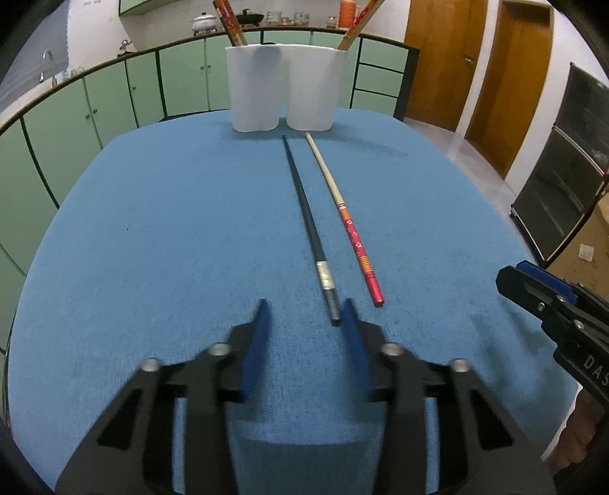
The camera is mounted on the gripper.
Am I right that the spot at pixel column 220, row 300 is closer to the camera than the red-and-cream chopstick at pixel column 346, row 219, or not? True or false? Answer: true
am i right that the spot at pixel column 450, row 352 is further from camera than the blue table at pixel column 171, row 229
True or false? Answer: false
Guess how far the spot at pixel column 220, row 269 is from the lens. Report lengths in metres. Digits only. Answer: 0.142
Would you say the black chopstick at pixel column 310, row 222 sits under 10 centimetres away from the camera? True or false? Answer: false
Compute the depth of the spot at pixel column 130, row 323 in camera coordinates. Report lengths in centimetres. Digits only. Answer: 11.0
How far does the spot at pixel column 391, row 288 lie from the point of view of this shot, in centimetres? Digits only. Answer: 14.1
